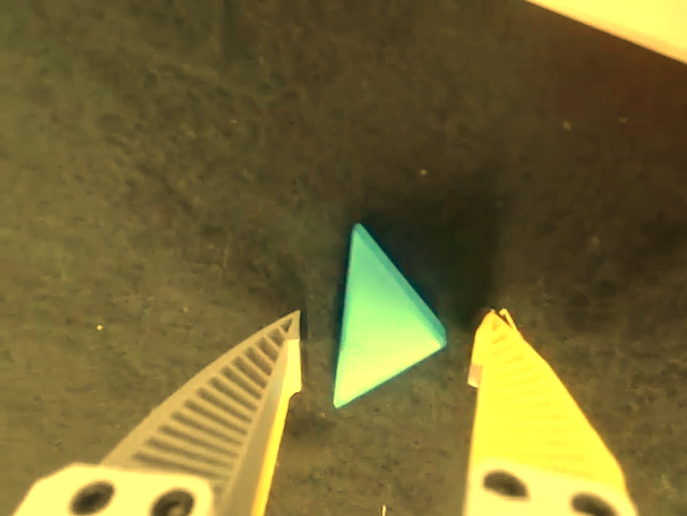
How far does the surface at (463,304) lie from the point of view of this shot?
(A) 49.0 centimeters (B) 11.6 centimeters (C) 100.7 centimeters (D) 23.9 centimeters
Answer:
(B) 11.6 centimeters
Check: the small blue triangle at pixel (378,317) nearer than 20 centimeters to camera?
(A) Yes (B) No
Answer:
(A) Yes
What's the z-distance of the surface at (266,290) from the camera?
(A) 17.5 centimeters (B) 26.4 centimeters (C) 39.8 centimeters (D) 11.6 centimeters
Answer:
(D) 11.6 centimeters
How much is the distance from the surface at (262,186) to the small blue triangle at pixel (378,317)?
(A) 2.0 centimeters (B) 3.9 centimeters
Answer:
(B) 3.9 centimeters
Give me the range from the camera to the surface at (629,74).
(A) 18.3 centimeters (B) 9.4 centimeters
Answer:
(B) 9.4 centimeters
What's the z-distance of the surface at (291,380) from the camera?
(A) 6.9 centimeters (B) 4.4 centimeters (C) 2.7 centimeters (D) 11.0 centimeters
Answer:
(D) 11.0 centimeters
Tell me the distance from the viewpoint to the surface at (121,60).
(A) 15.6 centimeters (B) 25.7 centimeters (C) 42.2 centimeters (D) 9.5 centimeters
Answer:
(D) 9.5 centimeters
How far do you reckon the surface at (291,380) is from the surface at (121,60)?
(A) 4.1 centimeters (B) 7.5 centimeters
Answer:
(B) 7.5 centimeters
